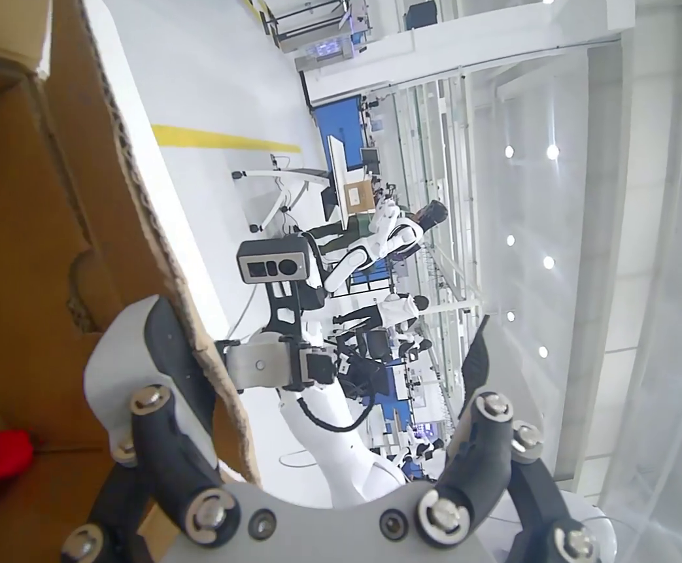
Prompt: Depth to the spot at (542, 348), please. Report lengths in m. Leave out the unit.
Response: 6.95

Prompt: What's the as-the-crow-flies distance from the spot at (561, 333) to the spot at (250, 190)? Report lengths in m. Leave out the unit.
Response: 6.82

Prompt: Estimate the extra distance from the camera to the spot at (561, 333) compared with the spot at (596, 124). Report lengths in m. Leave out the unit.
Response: 1.00

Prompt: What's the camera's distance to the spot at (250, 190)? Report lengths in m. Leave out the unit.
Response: 2.60

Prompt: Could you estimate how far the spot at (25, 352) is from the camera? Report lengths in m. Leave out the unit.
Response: 0.18

